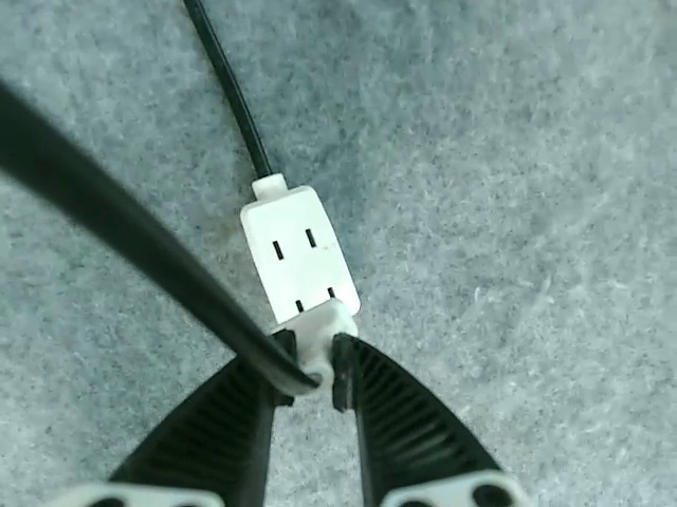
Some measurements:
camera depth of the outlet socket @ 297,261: 0.164 meters
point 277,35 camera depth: 0.169 meters
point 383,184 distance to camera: 0.186 meters
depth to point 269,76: 0.171 meters
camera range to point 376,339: 0.197 meters
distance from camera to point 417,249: 0.193 meters
